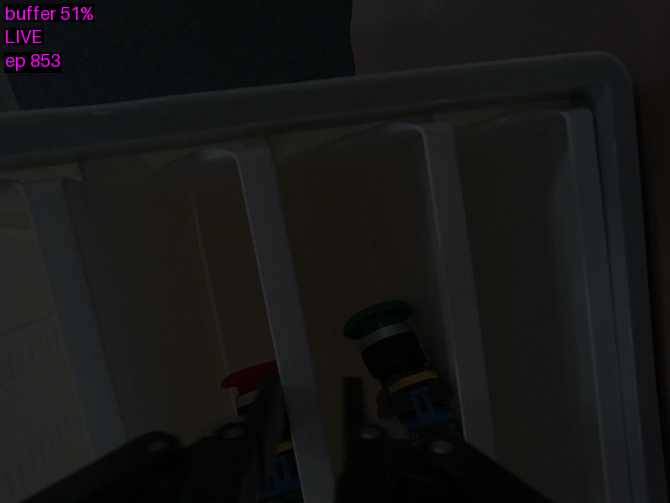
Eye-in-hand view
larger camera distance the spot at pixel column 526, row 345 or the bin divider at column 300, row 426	spot at pixel column 526, row 345
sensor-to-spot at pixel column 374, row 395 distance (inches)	8.1
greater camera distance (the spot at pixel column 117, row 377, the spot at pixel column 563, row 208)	spot at pixel column 563, row 208
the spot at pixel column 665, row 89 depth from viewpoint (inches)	6.4
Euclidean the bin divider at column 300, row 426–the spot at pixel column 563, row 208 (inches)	5.8
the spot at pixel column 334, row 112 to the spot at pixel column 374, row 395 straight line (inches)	5.3
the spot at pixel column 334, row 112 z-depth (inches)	5.7
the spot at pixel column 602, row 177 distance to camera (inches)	7.0
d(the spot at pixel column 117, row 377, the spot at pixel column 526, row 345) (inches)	7.8
